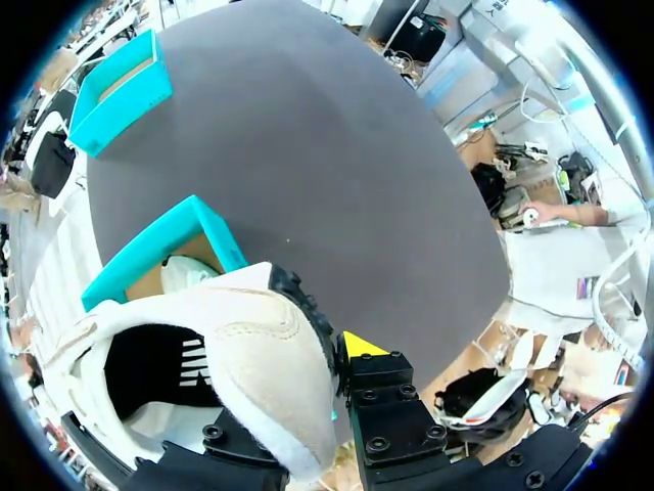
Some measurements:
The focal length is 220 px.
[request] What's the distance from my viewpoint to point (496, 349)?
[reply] 1466 mm or so.
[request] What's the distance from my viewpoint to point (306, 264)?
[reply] 399 mm or so.
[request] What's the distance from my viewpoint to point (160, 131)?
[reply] 345 mm or so.
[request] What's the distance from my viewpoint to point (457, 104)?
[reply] 631 mm or so.
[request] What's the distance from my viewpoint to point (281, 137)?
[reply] 405 mm or so.
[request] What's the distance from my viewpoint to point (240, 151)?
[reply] 386 mm or so.
